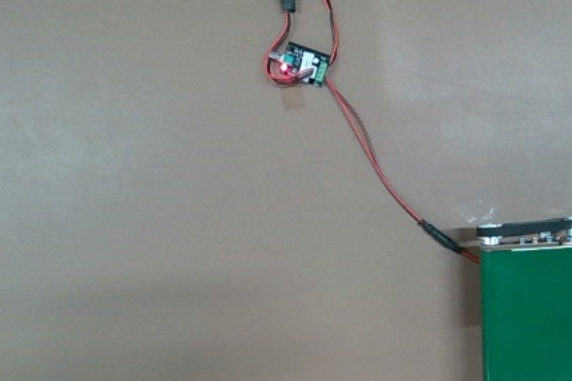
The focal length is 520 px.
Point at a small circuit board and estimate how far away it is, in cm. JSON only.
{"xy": [297, 59], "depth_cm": 56.5}
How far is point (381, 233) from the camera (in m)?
0.601
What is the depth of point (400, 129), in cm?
58.4
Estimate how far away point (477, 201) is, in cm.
59.7
